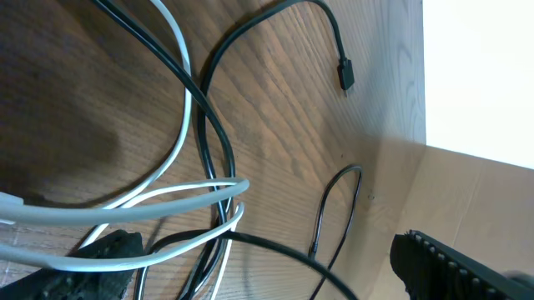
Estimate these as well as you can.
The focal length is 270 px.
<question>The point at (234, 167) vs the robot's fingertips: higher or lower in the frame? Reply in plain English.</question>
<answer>The point at (234, 167) is higher in the frame.</answer>
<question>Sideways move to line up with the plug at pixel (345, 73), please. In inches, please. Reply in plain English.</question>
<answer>The off-center distance of the plug at pixel (345, 73) from the gripper centerline is 2.9 in right.</answer>
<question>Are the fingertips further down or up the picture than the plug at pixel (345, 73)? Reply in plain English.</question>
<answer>In the picture, the fingertips appear further down.</answer>
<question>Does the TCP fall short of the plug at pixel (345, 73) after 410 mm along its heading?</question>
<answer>No.</answer>
